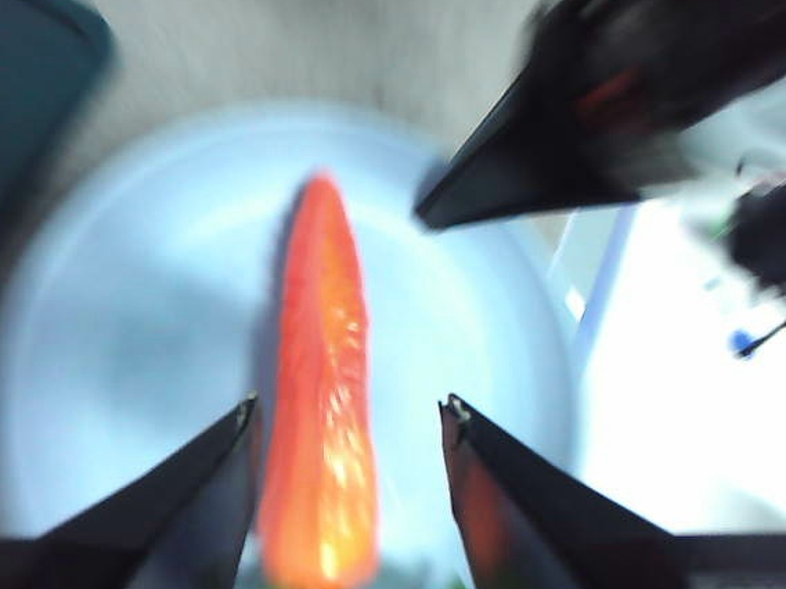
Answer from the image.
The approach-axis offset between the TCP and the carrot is 0.056 m.
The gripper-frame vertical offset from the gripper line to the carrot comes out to 0.075 m down.
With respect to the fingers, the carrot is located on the left.
